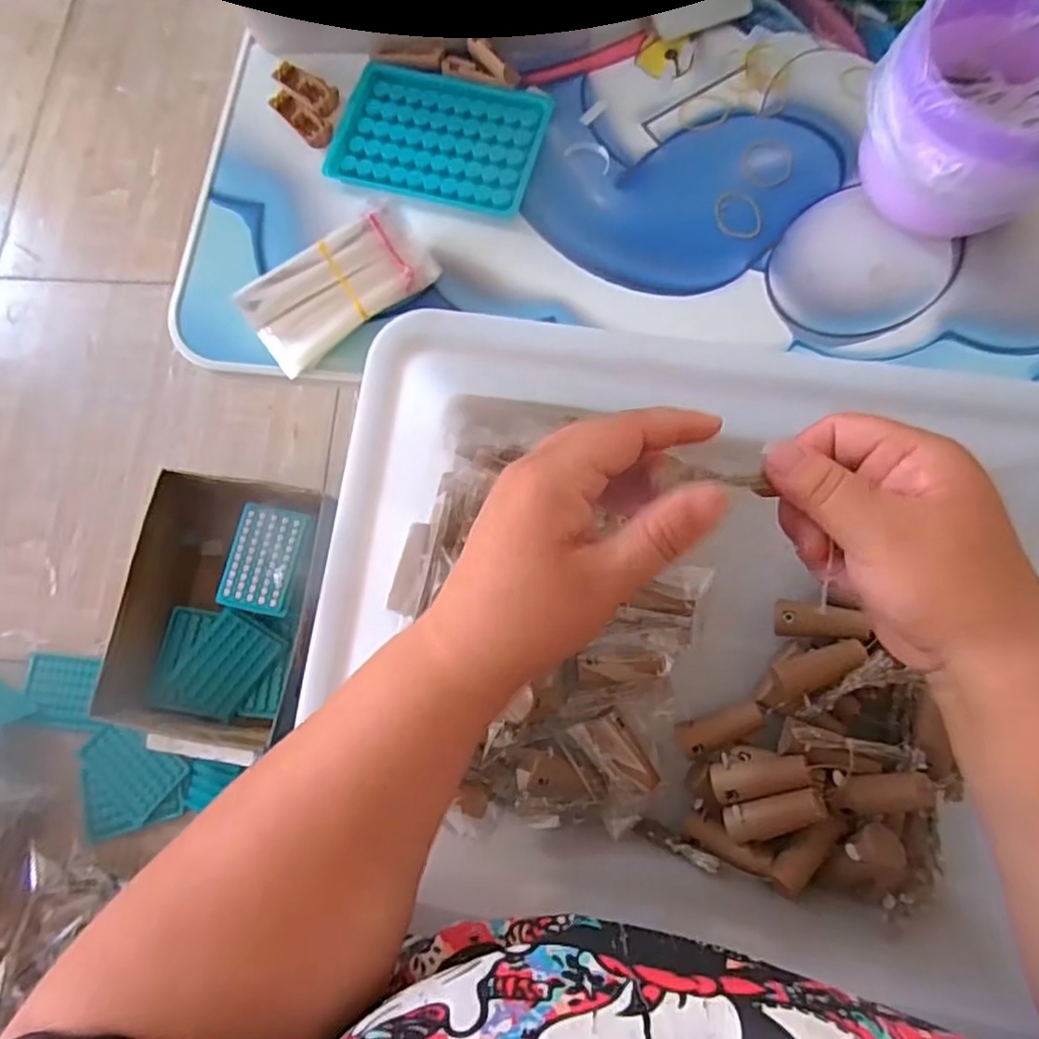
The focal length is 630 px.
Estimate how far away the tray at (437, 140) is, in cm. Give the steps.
Edges: (339, 118), (535, 160)
Real size ≈ 13.2 cm
Apparent size = √((535 - 339)² + (160 - 118)²) = 200 px
Depth = focal length · real size / apparent size = 630 · 13.2 / 200 = 41.6 cm
